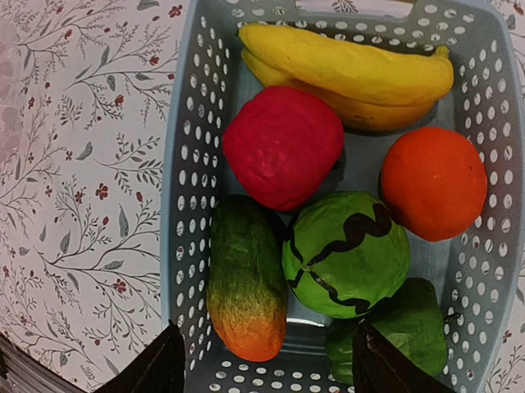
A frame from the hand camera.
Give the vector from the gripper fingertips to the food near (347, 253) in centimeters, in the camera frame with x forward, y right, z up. (3.9, 4.0, 2.3)
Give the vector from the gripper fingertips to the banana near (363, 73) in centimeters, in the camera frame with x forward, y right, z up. (5.2, 5.7, 12.3)
